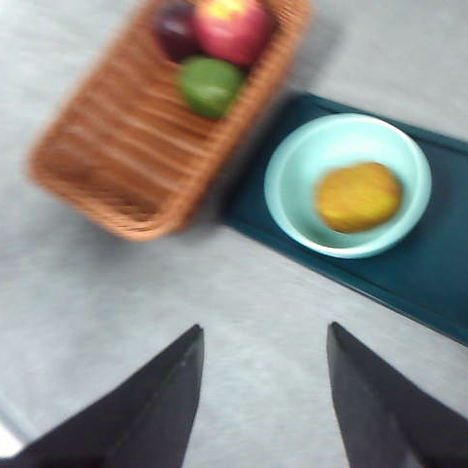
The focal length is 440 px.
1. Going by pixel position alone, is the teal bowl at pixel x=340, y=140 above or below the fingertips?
The teal bowl at pixel x=340, y=140 appears above the fingertips in the image.
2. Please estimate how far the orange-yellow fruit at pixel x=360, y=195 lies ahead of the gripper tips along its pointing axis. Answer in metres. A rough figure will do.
Still 0.23 m.
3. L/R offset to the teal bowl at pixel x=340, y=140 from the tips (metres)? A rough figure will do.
0.07 m to the right, more or less.
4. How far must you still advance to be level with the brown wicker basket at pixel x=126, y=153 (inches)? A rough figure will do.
Approx. 15 in.
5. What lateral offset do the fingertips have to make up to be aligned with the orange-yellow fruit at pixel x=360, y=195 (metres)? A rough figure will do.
From here, 0.08 m to the right.
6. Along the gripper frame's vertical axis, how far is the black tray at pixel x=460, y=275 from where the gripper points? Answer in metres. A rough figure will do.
You'd move 0.08 m down.
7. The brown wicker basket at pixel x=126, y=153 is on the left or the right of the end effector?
Easy: left.
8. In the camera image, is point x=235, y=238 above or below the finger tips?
In the camera image, point x=235, y=238 is above the finger tips.
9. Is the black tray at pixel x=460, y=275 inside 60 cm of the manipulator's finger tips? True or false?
True
